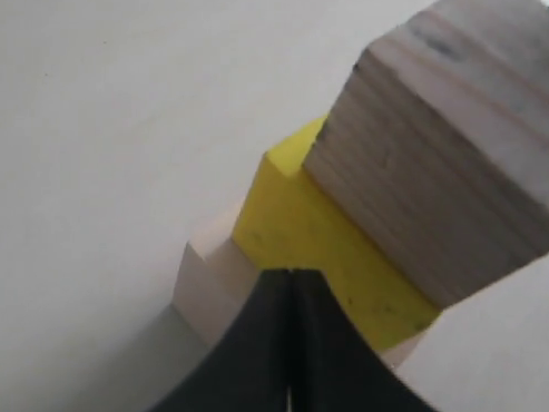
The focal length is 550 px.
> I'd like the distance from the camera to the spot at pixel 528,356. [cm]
roughly 29.1cm
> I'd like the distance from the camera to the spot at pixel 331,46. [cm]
roughly 35.5cm
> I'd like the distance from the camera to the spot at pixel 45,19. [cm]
roughly 31.6cm
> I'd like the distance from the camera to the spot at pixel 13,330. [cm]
roughly 24.3cm
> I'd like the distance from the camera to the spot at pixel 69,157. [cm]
roughly 28.1cm
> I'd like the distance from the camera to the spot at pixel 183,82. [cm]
roughly 31.6cm
